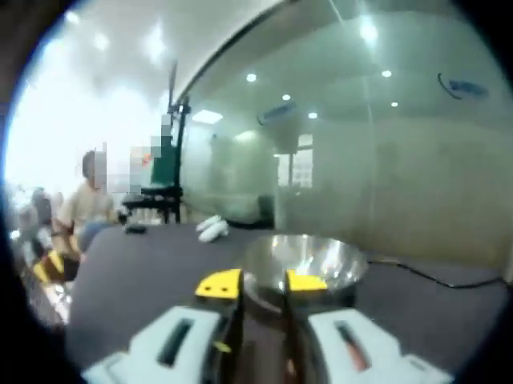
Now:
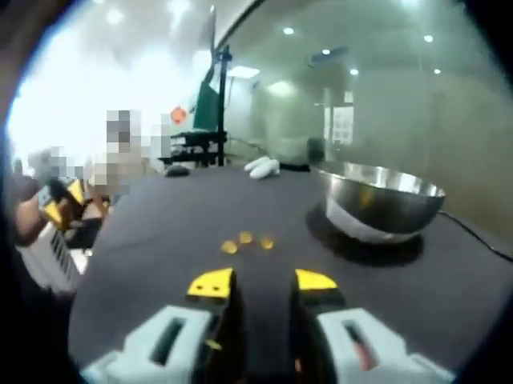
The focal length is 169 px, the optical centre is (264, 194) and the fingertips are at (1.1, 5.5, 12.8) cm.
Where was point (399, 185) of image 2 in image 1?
[327, 253]
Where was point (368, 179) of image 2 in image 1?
[294, 250]
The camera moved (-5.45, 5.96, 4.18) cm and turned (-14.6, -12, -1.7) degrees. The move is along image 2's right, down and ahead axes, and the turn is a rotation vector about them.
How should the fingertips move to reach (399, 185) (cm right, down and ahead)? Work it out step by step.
Same point in image 1: (327, 253)
Lens distortion: too large to triangulate
Depth by eye ≈ 21.8 cm
Right of the camera ≈ 23.0 cm
Down from the camera ≈ -1.5 cm
Offset = (right, down, depth) - fingertips = (23.0, -1.5, 21.8) - (1.1, 5.5, 12.8) = (21.9, -7.0, 9.0) cm
Would closing now pinch that exact spot? no
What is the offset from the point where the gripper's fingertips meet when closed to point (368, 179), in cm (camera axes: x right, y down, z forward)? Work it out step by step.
Same point in image 1: (294, 250)
Lens distortion: too large to triangulate
Depth by eye ≈ 25.4 cm
Right of the camera ≈ 18.2 cm
Down from the camera ≈ -2.6 cm
Offset = (right, down, depth) - fingertips = (18.2, -2.6, 25.4) - (1.1, 5.5, 12.8) = (17.1, -8.1, 12.6) cm
Would closing now pinch that exact spot? no
